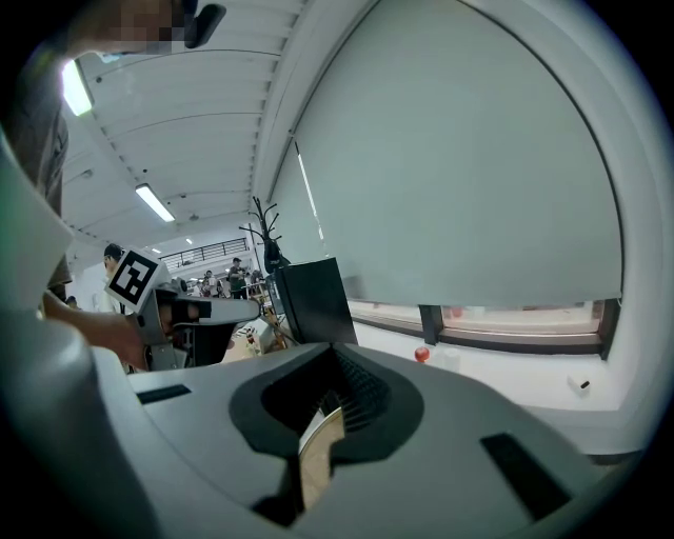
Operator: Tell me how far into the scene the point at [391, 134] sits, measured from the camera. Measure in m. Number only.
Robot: 0.6
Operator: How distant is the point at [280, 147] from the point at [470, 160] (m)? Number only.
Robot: 2.1
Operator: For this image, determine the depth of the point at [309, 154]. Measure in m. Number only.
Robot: 1.3
